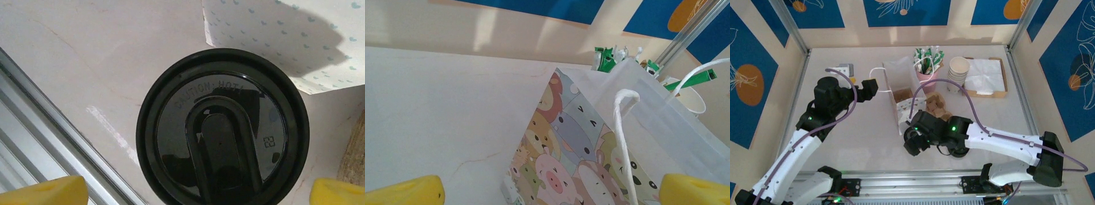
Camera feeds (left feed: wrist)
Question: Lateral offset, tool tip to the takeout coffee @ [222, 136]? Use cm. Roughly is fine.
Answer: From here, 1 centimetre right.

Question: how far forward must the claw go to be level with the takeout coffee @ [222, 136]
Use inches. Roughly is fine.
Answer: Approx. 1 inch.

